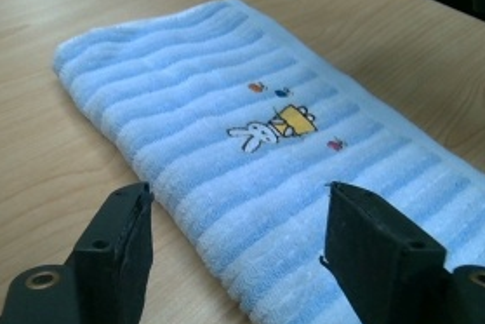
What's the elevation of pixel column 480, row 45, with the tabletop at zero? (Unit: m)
Relative to the tabletop, the height of pixel column 480, row 45 is 0.000 m.
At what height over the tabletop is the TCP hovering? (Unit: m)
The tool tip's height over the tabletop is 0.065 m.
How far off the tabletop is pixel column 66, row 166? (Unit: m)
Pixel column 66, row 166 is 0.000 m above the tabletop.
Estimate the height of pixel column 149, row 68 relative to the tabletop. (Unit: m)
Pixel column 149, row 68 is 0.016 m above the tabletop.
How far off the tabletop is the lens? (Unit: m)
The lens's height over the tabletop is 0.159 m.
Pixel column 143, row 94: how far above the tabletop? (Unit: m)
Pixel column 143, row 94 is 0.019 m above the tabletop.
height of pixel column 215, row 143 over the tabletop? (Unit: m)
Pixel column 215, row 143 is 0.020 m above the tabletop.
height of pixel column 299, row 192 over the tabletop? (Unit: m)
Relative to the tabletop, the height of pixel column 299, row 192 is 0.016 m.
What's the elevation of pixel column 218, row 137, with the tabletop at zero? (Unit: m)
Measured up from the tabletop, pixel column 218, row 137 is at 0.019 m.
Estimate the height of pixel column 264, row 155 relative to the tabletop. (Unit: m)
Pixel column 264, row 155 is 0.017 m above the tabletop.
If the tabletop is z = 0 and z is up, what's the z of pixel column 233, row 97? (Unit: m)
Measured up from the tabletop, pixel column 233, row 97 is at 0.017 m.
